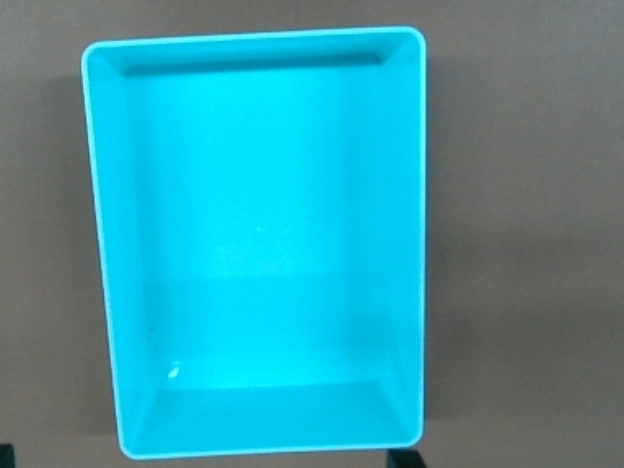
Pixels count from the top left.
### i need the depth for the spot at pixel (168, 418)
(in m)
Roughly 0.531 m

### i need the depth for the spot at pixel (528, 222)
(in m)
Roughly 0.581 m

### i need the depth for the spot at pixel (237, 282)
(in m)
Roughly 0.566 m

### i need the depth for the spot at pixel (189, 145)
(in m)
Roughly 0.539 m

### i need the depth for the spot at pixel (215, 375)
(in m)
Roughly 0.582 m

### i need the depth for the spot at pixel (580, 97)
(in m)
Roughly 0.564 m

